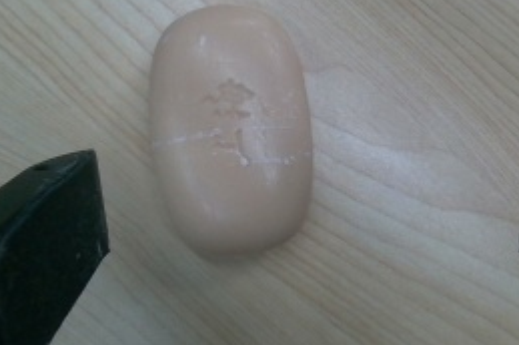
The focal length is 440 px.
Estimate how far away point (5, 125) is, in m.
0.165
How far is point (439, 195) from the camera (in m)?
0.178
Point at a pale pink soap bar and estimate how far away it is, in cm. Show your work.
Pixel: (229, 129)
Endpoints: (224, 6), (237, 254)
Apparent size = sqrt((237 - 224)^2 + (254 - 6)^2) = 248 px
True size ≈ 8.8 cm
Depth = focal length * true size / apparent size = 440 * 8.8 / 248 = 15.6 cm
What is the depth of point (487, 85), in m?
0.183
